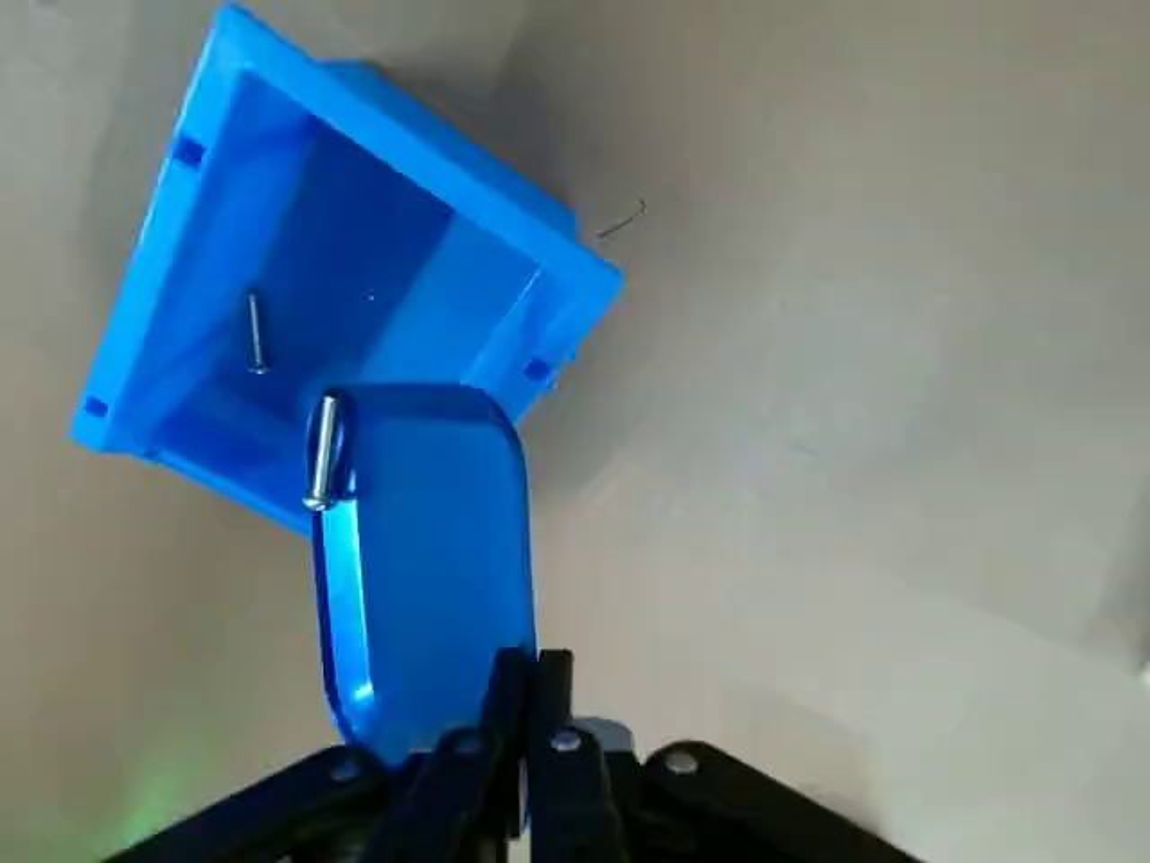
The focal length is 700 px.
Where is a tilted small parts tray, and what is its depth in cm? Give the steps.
Location: (433, 538)
Opposite edges: (314, 578), (530, 568)
Span in pixels = √((530 - 314)² + (578 - 568)²) = 216 px
Physical span ≈ 5.0 cm
Distance from the camera = focal length × physical span / span in pixels = 700 × 5.0 / 216 = 16.2 cm
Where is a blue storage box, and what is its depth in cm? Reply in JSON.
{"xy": [387, 234], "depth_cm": 25.4}
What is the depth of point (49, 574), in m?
0.350
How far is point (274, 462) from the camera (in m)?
0.282
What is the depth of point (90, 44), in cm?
22.6
